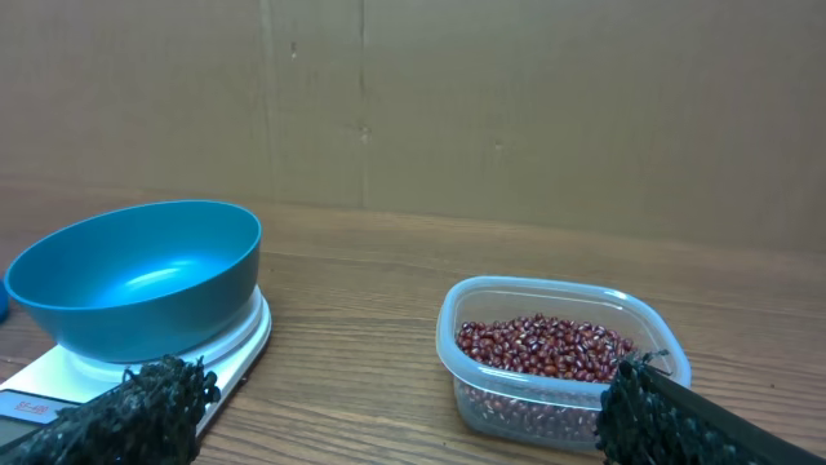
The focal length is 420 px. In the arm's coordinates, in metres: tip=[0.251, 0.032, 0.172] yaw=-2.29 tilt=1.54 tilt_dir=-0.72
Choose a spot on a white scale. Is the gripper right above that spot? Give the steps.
White scale: pixel (65, 379)
Going straight down, the gripper lands: below the picture
Gap right in the picture ≈ -0.244 m
Gap up in the picture ≈ 0.148 m
Picture right, in the arm's axes = (cos(yaw), sin(yaw)) = (cos(-2.29), sin(-2.29)) = (-0.659, -0.752)
Picture up, in the arm's axes = (-sin(yaw), cos(yaw)) = (0.752, -0.659)
Move = gap right × picture right + gap up × picture up = -0.244 × (-0.659, -0.752) + 0.148 × (0.752, -0.659) = (0.272, 0.086) m
New position = tip + move = (0.251, 0.032) + (0.272, 0.086) = (0.523, 0.118) m
Distance to move = √(0.272² + 0.086²) = 0.285 m
Lined up (within 0.02 m)? 0.285 ≥ 0.02, so no
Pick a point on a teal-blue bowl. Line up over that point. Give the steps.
Teal-blue bowl: pixel (133, 284)
Going straight down, the gripper lands: below the picture
Gap right in the picture ≈ -0.242 m
Gap up in the picture ≈ 0.236 m
Picture right, in the arm's axes = (cos(yaw), sin(yaw)) = (cos(-2.29), sin(-2.29)) = (-0.659, -0.752)
Picture up, in the arm's axes = (-sin(yaw), cos(yaw)) = (0.752, -0.659)
Move = gap right × picture right + gap up × picture up = -0.242 × (-0.659, -0.752) + 0.236 × (0.752, -0.659) = (0.337, 0.026) m
New position = tip + move = (0.251, 0.032) + (0.337, 0.026) = (0.588, 0.058) m
Distance to move = √(0.337² + 0.026²) = 0.338 m
Lined up already (within 0.02 m)? 0.338 ≥ 0.02, so no
